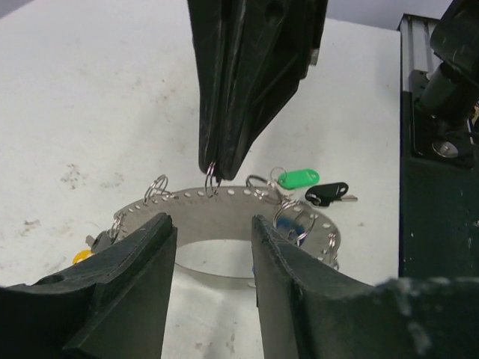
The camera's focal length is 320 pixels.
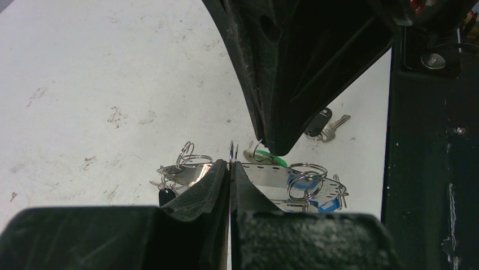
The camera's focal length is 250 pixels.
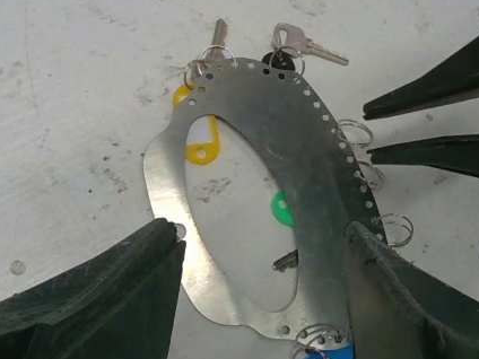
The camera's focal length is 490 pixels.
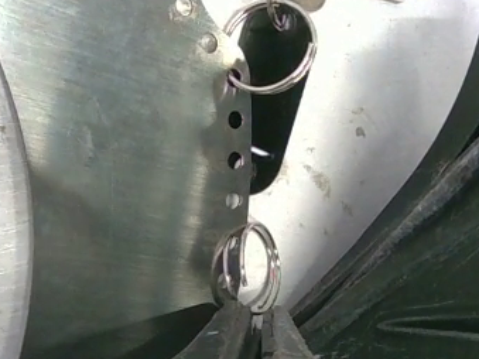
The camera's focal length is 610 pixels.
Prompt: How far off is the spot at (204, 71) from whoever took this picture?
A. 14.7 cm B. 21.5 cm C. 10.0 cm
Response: A.

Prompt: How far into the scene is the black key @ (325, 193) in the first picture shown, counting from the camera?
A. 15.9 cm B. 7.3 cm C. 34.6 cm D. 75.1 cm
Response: C.

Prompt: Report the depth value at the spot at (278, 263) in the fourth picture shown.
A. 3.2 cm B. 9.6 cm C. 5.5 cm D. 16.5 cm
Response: D.

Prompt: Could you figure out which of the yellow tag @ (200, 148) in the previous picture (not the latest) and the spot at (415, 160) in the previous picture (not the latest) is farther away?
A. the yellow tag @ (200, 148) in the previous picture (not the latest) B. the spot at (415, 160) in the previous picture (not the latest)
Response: A.

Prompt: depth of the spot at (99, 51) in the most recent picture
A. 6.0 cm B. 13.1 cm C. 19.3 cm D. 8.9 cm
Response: B.

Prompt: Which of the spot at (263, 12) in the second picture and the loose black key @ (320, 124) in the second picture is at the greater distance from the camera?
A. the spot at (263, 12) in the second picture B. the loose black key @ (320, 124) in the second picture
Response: B.

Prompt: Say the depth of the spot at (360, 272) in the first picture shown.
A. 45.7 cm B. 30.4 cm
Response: B.

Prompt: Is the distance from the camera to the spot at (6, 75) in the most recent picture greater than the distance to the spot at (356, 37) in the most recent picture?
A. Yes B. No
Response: B.

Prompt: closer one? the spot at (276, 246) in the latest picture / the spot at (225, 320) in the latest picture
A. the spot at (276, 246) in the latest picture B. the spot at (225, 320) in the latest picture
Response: B.

